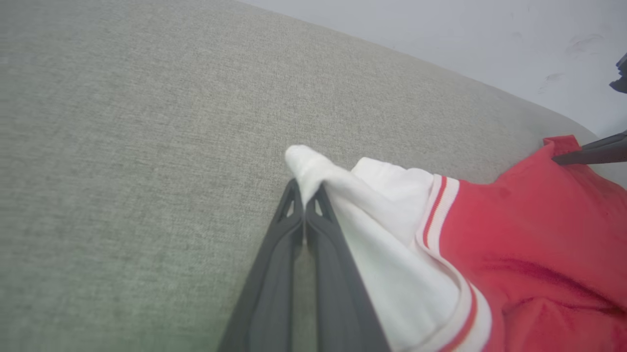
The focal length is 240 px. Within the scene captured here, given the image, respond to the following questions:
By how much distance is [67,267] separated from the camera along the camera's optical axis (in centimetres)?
9.3

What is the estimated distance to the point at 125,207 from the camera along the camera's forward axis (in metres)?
0.112

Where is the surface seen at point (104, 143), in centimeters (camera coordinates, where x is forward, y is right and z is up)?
(12.7, -11.4, 1.3)

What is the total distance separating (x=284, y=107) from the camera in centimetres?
18.5

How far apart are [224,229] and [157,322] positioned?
0.150 ft

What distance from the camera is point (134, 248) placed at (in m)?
0.105

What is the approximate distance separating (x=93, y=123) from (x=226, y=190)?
8.6 centimetres

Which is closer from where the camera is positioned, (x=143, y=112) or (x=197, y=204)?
(x=197, y=204)

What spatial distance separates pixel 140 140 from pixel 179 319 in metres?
0.097

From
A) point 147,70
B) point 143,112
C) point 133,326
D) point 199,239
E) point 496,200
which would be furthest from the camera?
point 496,200

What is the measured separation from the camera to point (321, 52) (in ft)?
0.860

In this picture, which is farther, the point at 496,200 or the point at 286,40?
the point at 286,40

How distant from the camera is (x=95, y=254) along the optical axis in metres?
0.098

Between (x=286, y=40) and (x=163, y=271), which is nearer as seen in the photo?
(x=163, y=271)

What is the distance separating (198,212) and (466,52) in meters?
0.706

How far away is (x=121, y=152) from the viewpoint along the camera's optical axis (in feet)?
0.414

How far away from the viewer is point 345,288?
6.0cm

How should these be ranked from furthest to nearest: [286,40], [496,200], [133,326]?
[286,40], [496,200], [133,326]

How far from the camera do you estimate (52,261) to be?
0.092 m

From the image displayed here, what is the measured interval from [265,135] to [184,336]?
4.58 inches

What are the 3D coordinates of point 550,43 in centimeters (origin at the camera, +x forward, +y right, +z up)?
(55.8, 58.6, 31.1)

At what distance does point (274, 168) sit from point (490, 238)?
0.517 feet

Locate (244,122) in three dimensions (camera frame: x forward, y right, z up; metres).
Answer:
(0.164, -0.048, 0.032)
